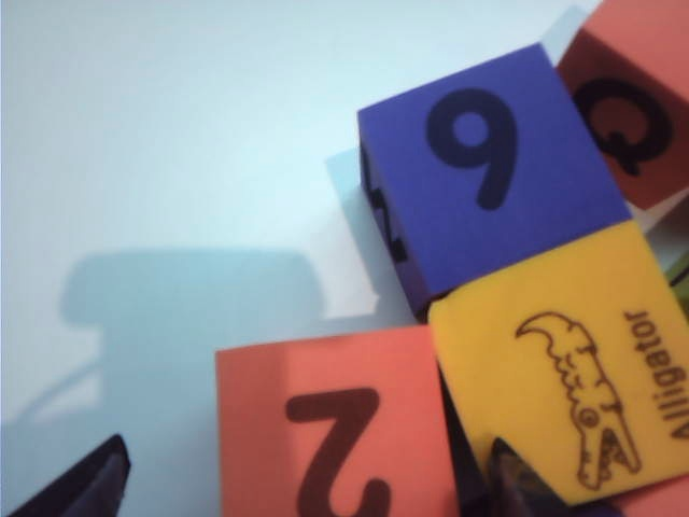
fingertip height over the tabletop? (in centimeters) 6.2
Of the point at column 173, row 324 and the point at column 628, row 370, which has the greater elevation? point at column 628, row 370
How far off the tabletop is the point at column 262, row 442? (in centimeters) 5.1
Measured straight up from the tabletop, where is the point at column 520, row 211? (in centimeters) 5.0
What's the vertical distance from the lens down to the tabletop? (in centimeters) 16.2
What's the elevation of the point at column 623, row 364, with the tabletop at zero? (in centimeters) 5.1
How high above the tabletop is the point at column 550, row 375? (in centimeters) 5.1
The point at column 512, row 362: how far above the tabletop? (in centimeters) 5.1
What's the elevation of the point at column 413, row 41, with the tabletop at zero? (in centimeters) 0.0
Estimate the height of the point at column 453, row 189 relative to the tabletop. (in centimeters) 5.1
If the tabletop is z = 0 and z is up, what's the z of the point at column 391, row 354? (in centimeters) 5.1
